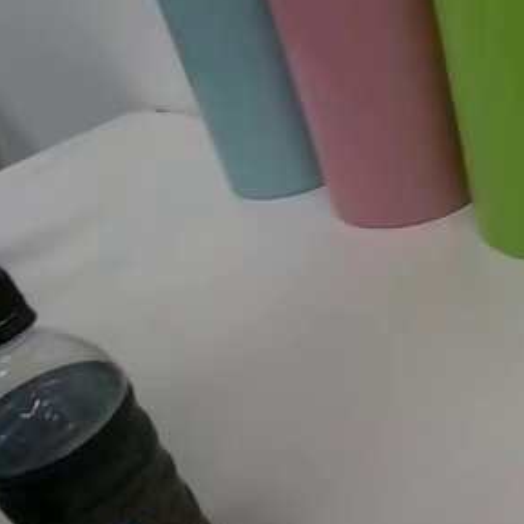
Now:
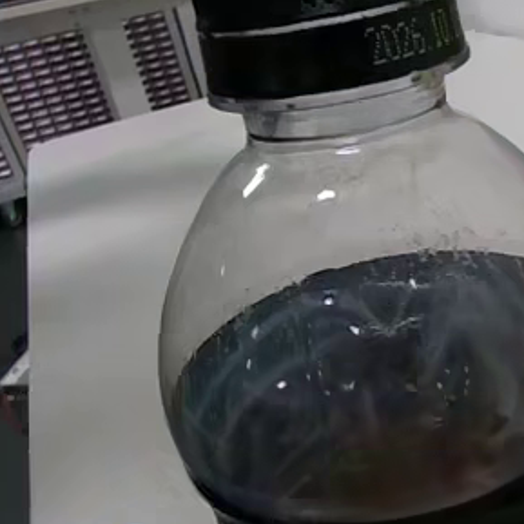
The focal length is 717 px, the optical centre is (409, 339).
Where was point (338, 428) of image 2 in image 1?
[22, 443]
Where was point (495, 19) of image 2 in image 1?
[157, 98]
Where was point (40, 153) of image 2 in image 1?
out of view
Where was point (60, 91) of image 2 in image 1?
out of view
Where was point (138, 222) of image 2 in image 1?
out of view
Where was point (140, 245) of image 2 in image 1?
out of view
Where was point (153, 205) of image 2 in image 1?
out of view
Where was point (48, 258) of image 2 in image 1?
out of view
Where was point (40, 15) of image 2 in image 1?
out of view
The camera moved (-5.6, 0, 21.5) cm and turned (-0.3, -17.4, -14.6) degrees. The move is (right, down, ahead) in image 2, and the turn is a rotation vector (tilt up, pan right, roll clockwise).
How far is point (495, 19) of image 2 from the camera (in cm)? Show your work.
Same point in image 1: (157, 98)
Lens distortion: small
With the camera's turn undone = (157, 98) rotated by (0.3, 17.4, 14.6) degrees = (447, 78)
Parallax in y = 78 - 19 = 59 px
Pixels from centre = 78 - 339 = -261 px
Depth = (focal length * move down - pixels from centre * move ahead) / parallax = (717 * 0 - (-261) * 21.5) / 59 = (0 - (-5611.5)) / 59 = 5611.5 / 59 = 95.1 cm
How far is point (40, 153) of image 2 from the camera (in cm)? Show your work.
Same point in image 1: out of view, so can't triangulate
Estimated depth ~ 78.9 cm
